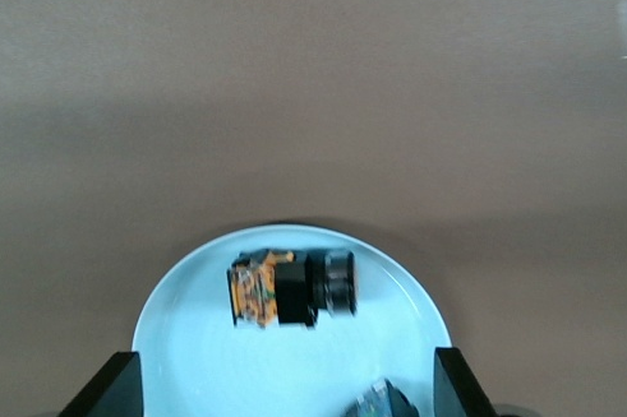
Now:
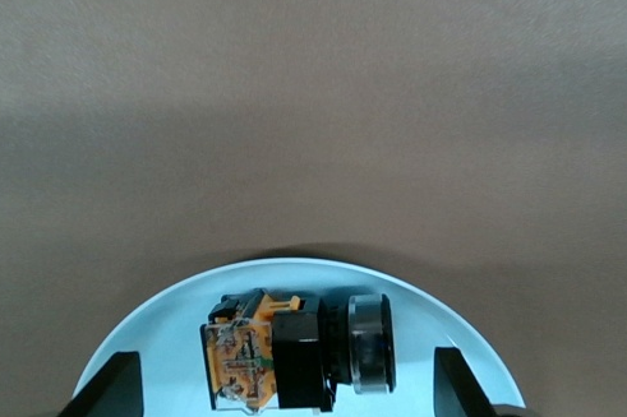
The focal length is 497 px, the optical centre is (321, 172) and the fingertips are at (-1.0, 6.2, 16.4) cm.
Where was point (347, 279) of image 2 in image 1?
[326, 241]
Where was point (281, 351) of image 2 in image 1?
[280, 287]
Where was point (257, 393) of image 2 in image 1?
[264, 315]
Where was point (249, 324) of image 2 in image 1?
[259, 269]
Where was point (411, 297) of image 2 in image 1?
[369, 254]
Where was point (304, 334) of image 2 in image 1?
[296, 277]
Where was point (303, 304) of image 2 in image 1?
[295, 257]
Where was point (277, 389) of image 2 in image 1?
[277, 313]
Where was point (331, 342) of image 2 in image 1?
[313, 281]
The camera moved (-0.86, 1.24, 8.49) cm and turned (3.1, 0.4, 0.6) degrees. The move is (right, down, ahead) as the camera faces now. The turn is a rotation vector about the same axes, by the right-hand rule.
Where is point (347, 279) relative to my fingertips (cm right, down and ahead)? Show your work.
In image 1: (326, 241)
Lens distortion: small
Corrected for the turn = (326, 241) rotated by (-3.1, -0.4, -0.6) degrees = (323, 269)
Shift in x = 323 - 347 = -24 px
Pixels from centre = 323 - 321 = 2 px
Depth = (focal length * move right - pixels from centre * move ahead) / shift = (497 * (-0.86) - 2 * 8.49) / (-24) = (-427.42 - 16.98) / (-24) = -444.4 / (-24) = 18.5 cm
Right of the camera = (x - centre x) * depth / focal length = (347 - 321) * 18.5 / 497 = 1.0 cm
Down from the camera = (y - centre y) * depth / focal length = (279 - 172) * 18.5 / 497 = 4.0 cm
From the fingertips = (right, down, depth) - fingertips = (1.0, 4.0, 18.5) - (-1.0, 6.2, 16.4) = (2.0, -2.2, 2.1) cm
Between the fingers? no
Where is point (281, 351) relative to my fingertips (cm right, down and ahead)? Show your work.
In image 1: (280, 287)
Lens distortion: small
Corrected for the turn = (280, 287) rotated by (-3.1, -0.4, -0.6) degrees = (277, 316)
Shift in y = 316 - 351 = -35 px
Pixels from centre = 316 - 172 = 144 px
Depth = (focal length * move down - pixels from centre * move ahead) / shift = (497 * 1.24 - 144 * 8.49) / (-35) = (616.28 - 1222.56) / (-35) = -606.28 / (-35) = 17.3 cm
Right of the camera = (x - centre x) * depth / focal length = (281 - 321) * 17.3 / 497 = -1.4 cm
Down from the camera = (y - centre y) * depth / focal length = (351 - 172) * 17.3 / 497 = 6.2 cm
From the fingertips = (right, down, depth) - fingertips = (-1.4, 6.2, 17.3) - (-1.0, 6.2, 16.4) = (-0.4, 0.0, 0.9) cm
Between the fingers? maybe
